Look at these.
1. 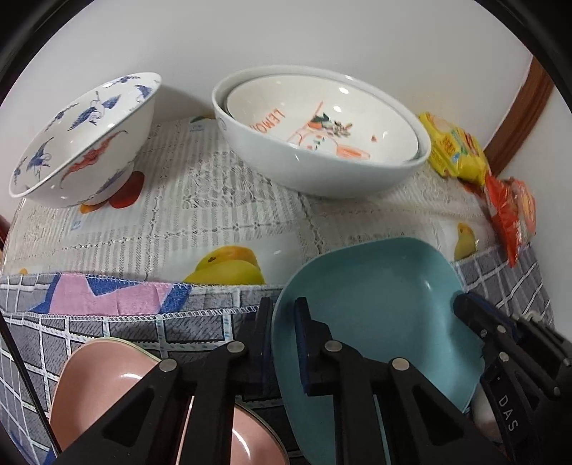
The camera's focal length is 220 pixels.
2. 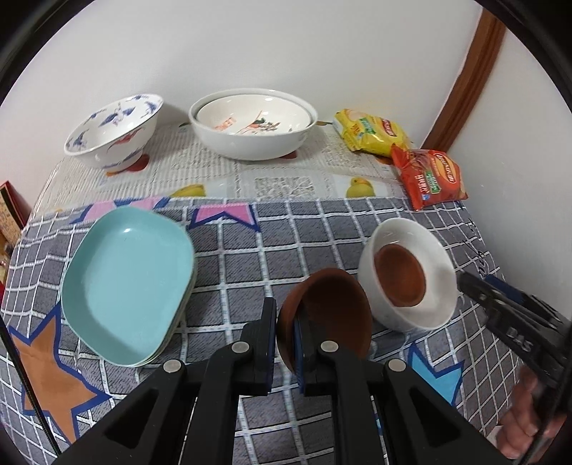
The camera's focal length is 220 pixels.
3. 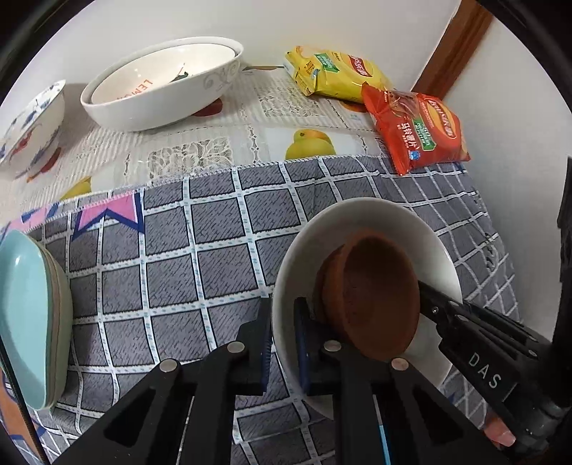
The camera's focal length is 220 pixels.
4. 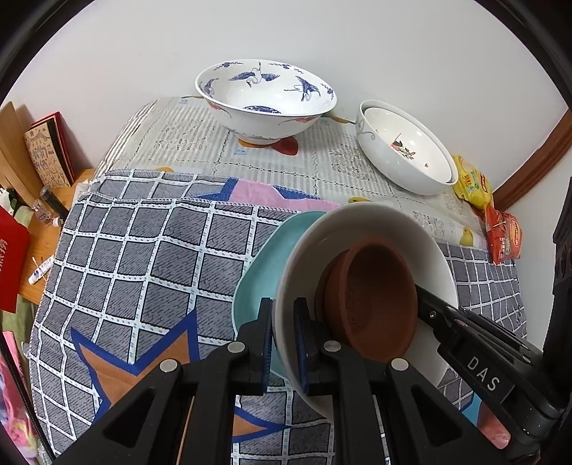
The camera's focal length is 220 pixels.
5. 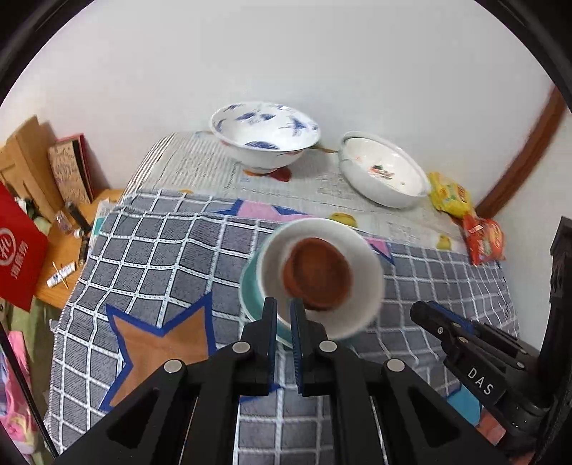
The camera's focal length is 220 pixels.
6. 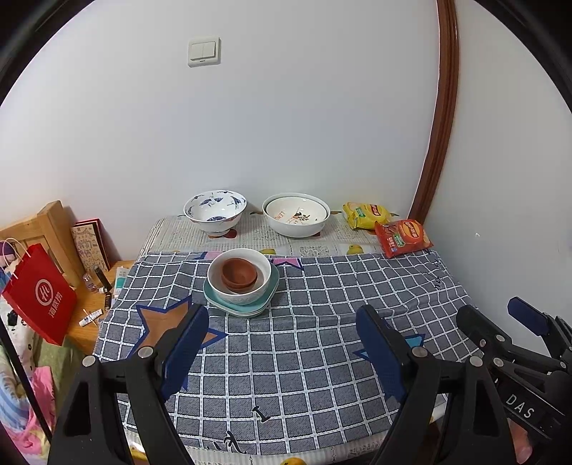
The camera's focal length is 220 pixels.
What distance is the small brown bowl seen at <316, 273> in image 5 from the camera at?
Somewhere near 206 mm.
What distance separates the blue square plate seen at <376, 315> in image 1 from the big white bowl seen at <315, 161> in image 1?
Looks like 104 mm.
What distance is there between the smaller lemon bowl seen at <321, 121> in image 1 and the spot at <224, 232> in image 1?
They're about 177 mm apart.
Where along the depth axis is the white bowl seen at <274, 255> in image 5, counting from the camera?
202 mm, roughly.
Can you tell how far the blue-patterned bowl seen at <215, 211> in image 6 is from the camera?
The camera is 661 mm from the blue-patterned bowl seen at <215, 211> in image 6.
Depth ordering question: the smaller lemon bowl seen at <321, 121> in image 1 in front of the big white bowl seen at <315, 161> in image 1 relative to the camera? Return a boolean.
false
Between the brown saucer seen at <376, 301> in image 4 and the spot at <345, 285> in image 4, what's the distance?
Roughly 50 mm in a straight line.
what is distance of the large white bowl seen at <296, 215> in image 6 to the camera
It's roughly 698 mm from the lens.
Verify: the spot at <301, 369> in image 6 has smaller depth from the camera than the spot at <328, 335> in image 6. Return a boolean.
true
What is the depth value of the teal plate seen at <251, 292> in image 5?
Roughly 215 mm.
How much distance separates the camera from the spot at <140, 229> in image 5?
254 mm from the camera.
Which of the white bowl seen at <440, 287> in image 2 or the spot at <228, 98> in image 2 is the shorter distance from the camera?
Closer: the white bowl seen at <440, 287> in image 2
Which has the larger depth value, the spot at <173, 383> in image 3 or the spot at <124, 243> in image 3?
the spot at <124, 243> in image 3
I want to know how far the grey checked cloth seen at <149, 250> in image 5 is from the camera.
240 mm, roughly.
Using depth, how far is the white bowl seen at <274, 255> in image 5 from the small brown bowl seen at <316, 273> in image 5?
approx 44 mm
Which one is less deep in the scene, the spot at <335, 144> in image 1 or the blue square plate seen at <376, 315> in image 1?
The blue square plate seen at <376, 315> in image 1 is closer.
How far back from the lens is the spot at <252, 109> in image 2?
I'd say 347 mm.
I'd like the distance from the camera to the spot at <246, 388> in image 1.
I'd say 64 mm.
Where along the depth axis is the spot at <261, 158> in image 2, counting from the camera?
Its depth is about 283 mm.
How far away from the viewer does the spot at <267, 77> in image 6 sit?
Maybe 474 mm.
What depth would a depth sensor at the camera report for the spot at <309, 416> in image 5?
I'd say 179 mm.
